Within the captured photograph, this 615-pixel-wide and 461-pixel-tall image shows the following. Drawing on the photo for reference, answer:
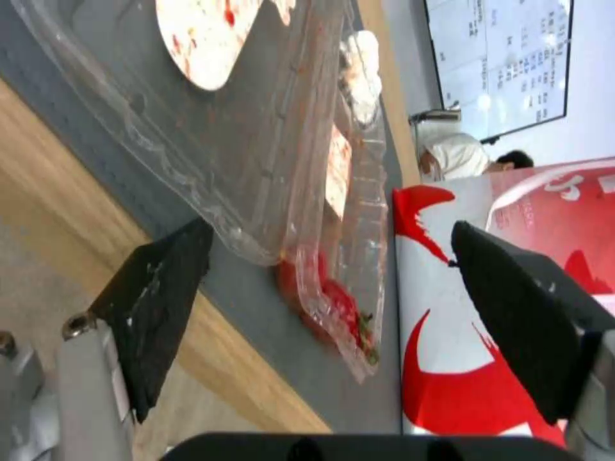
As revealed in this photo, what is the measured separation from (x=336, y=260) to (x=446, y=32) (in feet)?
10.748

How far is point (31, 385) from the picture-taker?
6.4 cm

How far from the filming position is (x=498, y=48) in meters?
2.689

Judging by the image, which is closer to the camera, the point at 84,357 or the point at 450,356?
the point at 84,357

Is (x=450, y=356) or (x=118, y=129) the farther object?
(x=450, y=356)

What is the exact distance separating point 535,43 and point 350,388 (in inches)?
126.27

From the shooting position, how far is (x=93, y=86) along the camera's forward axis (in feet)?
0.295

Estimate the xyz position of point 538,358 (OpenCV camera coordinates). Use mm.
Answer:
(62, 26, 83)

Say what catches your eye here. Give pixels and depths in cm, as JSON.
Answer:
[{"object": "tray", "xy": [276, 159], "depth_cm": 17.4}]

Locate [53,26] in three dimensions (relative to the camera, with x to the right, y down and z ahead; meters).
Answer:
(-0.067, -0.040, 0.082)

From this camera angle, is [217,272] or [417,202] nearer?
[217,272]

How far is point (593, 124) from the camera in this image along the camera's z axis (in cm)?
266.2

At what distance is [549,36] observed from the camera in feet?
8.125

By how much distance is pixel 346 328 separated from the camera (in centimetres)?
15.9

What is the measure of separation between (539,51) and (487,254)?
3276 mm

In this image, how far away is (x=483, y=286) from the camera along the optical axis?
0.104m

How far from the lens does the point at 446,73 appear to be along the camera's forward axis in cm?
311.0

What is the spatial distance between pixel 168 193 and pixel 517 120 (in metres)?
3.534
